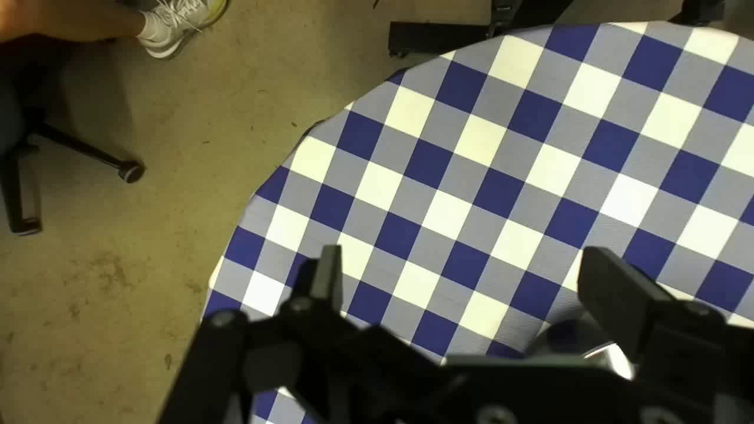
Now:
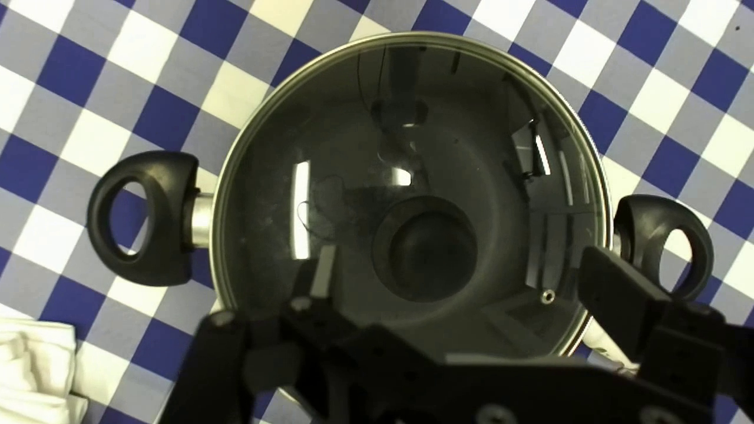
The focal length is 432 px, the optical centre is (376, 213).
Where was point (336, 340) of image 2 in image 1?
on the gripper
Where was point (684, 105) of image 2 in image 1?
out of view
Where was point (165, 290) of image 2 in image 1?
out of view
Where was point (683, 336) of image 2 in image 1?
on the gripper
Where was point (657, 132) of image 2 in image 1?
out of view
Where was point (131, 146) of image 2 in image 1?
hidden
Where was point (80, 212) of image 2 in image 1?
hidden
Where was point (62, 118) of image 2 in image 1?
hidden
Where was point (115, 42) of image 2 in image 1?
[402, 282]
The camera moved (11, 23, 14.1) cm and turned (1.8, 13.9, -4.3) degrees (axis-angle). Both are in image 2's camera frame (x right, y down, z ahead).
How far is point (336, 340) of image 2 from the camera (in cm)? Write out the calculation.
Match in image 1: it moves with the camera, so can't triangulate
Depth ≈ 9.8 cm
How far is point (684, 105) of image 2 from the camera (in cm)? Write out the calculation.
Match in image 1: out of view, so can't triangulate
Depth ≈ 38.1 cm
